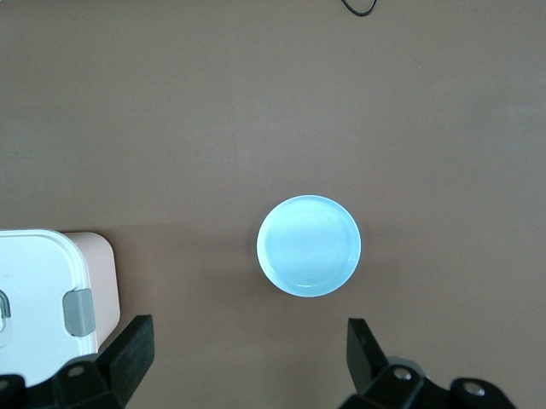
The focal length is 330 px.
Fingertips to the blue plate at pixel (308,246), what's the distance (m)? Round it. Format: JSON Answer: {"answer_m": 0.44}
